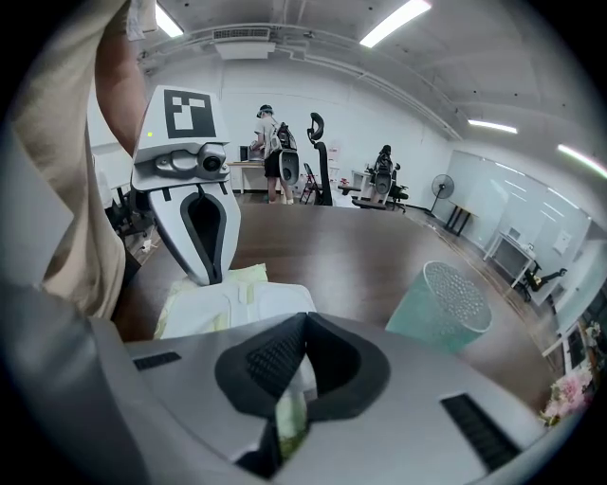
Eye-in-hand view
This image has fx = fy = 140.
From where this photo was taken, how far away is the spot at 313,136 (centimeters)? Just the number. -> 88
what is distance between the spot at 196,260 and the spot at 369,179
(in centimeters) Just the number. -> 384
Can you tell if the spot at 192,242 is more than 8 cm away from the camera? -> yes
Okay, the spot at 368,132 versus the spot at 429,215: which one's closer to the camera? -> spot at 368,132
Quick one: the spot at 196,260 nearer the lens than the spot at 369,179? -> yes
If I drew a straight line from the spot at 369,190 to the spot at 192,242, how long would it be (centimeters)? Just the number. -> 399
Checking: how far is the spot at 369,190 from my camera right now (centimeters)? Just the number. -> 344
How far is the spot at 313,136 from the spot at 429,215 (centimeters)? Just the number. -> 504
